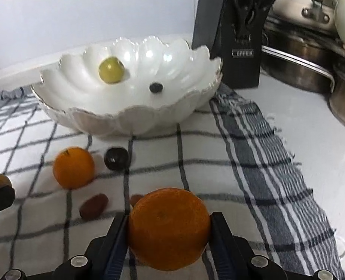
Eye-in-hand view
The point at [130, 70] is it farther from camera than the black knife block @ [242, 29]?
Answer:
yes
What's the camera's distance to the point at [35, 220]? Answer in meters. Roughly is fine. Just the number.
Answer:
0.20
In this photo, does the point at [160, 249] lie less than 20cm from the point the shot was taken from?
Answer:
yes
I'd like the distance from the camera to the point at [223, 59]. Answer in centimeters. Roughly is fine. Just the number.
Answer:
37
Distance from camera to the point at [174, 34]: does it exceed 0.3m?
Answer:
yes
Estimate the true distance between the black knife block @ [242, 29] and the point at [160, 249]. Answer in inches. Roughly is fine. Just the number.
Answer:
14
